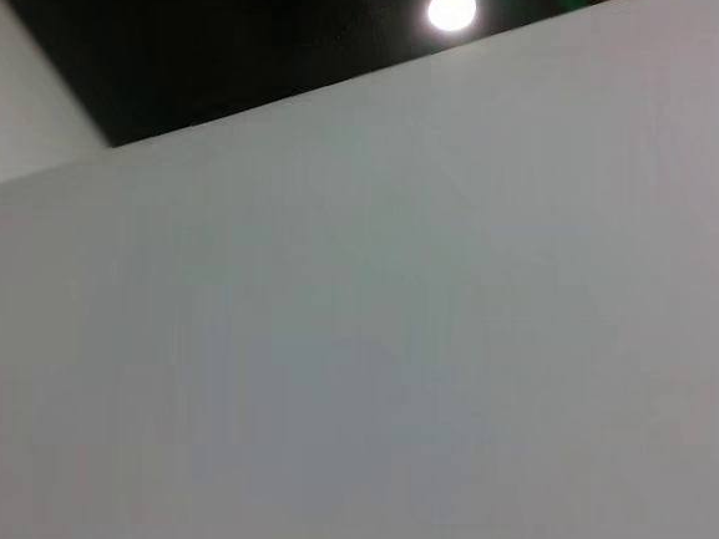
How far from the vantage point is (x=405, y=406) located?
64.9cm

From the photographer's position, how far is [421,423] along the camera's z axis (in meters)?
0.630

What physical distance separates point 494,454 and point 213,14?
314.3 cm

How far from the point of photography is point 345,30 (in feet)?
11.253

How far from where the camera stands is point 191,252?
944mm

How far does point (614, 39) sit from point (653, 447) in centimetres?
57.0

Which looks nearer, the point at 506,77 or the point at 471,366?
the point at 471,366

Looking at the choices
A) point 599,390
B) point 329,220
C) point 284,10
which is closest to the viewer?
point 599,390

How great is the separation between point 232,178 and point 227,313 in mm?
273

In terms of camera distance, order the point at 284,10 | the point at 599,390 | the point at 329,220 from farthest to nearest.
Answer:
the point at 284,10, the point at 329,220, the point at 599,390

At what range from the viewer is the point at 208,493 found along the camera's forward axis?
0.657m

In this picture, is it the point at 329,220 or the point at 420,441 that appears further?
the point at 329,220

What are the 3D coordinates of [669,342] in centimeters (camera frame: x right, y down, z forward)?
(24.6, 5.8, 60.2)

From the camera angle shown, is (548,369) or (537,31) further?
(537,31)

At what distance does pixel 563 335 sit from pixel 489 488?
0.497 feet

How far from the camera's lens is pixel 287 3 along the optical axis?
3376mm

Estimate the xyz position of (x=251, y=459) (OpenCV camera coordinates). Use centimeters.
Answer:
(-9.5, 16.8, 66.7)

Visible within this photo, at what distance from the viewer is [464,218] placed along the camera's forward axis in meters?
0.794

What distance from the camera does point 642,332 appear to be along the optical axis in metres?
0.617

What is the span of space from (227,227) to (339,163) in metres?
0.164

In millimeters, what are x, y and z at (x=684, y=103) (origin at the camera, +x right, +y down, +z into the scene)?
(339, -173, 793)

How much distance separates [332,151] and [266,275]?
8.92 inches

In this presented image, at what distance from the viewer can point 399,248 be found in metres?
0.798
